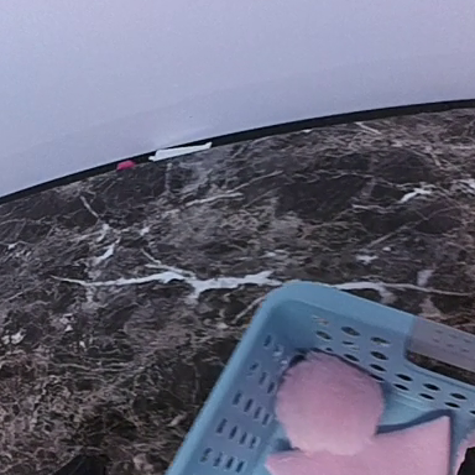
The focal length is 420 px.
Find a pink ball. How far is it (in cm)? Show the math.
Location: (329, 403)
Opposite edges: (278, 390), (378, 424)
Size in the image = sqrt((378 - 278)**2 + (424 - 390)**2) = 106 px
True size ~ 5.4 cm
Depth = focal length * true size / size in the image = 420 * 5.4 / 106 = 21.4 cm
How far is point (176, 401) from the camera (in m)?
0.259
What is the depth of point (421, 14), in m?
0.302
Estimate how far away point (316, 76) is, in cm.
35.7
